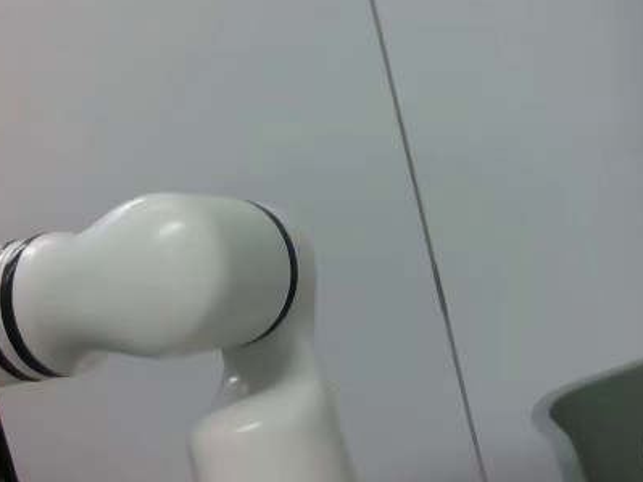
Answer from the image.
Relative to the camera, the point at column 74, row 429 sits at a depth of 34 inches.
distance from the point at column 508, row 440 to the point at column 440, row 39 is roughly 14 inches
The distance between the lens and the point at column 508, row 440 is 35 inches.
The direct distance between the point at column 398, row 321 and the point at column 440, row 184 works out to 5 inches.
Going straight from the point at column 511, row 252 to the point at column 74, row 429 covers 16 inches.
From the viewpoint of this photo, the point at column 440, row 184 is 33 inches away.
The estimated depth of the point at column 511, row 252 from the camera is 34 inches.
